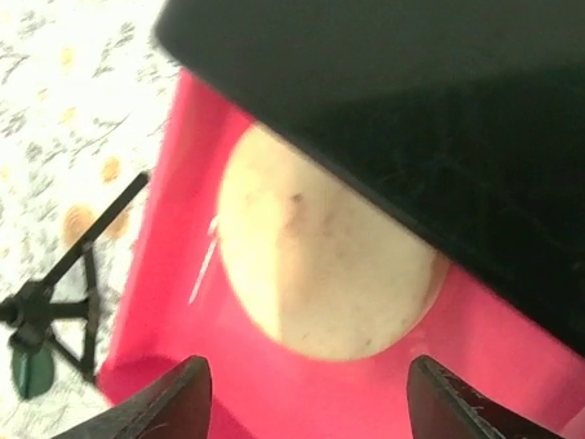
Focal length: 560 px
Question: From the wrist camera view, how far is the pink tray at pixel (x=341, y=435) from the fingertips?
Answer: 7.3cm

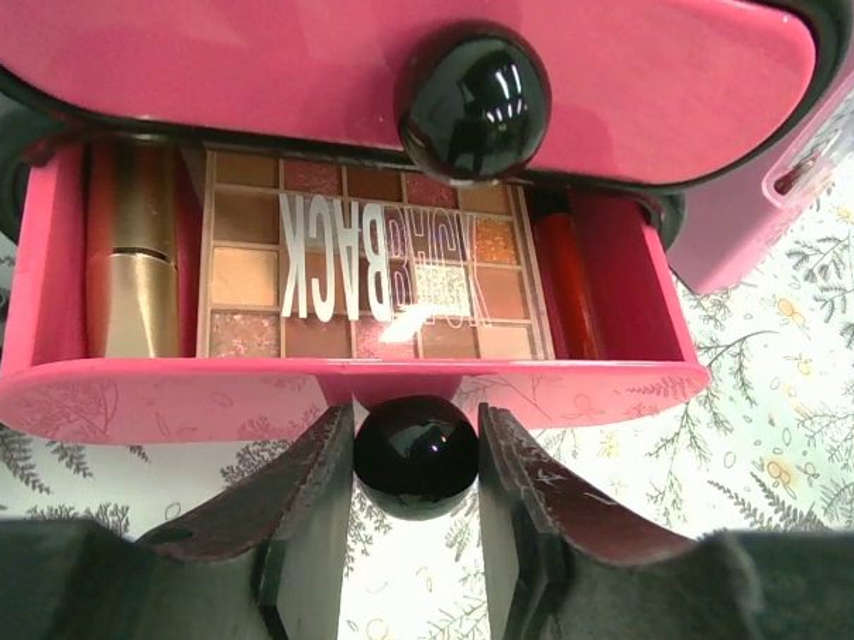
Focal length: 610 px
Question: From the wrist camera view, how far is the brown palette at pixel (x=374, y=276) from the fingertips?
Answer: 4.6cm

